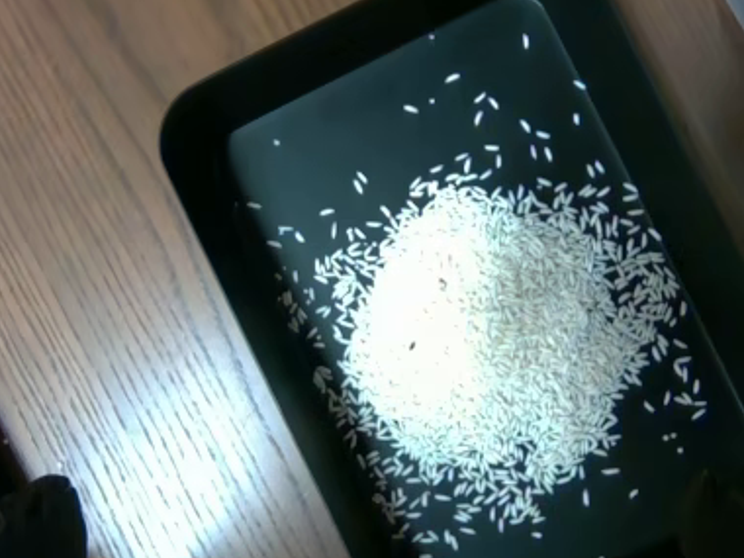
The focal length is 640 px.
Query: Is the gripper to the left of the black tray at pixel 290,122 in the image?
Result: No
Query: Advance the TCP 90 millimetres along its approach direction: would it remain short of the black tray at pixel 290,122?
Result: Yes
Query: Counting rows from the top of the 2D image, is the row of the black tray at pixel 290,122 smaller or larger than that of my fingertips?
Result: Smaller
